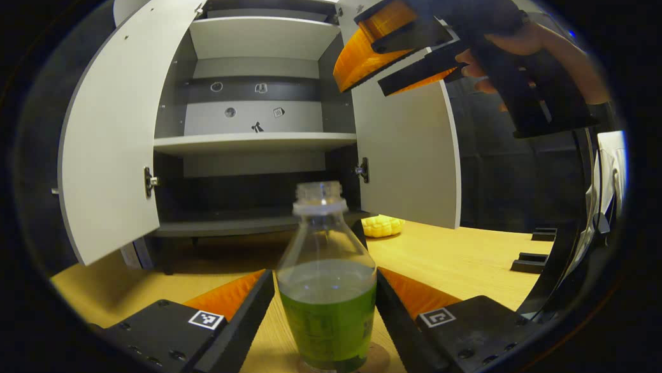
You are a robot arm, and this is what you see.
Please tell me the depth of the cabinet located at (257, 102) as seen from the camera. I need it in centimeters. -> 63.2 centimeters
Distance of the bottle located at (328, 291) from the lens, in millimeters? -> 102 millimeters
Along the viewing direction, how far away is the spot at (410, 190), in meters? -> 0.332 meters
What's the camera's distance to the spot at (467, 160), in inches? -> 34.6 inches
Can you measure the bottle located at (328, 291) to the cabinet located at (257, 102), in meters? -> 0.714 meters
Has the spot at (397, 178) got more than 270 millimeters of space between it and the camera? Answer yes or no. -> yes
